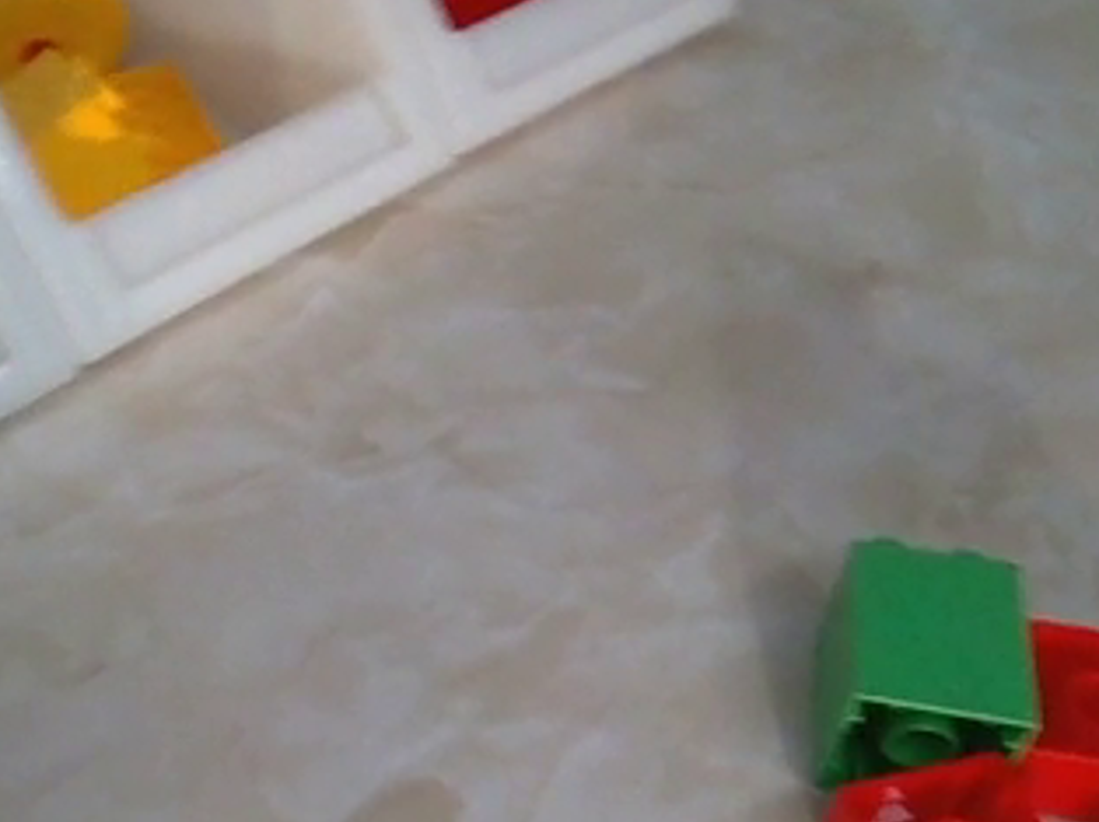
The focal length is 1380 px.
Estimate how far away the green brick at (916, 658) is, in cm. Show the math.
True span ≈ 4.2 cm
Endpoints: (899, 543), (931, 761)
Apparent span = √((931 - 899)² + (761 - 543)²) = 220 px
Distance = focal length · true span / apparent span = 1380 · 4.2 / 220 = 26.3 cm
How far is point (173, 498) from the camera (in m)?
0.321
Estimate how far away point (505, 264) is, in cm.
37.8
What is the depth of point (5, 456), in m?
0.331
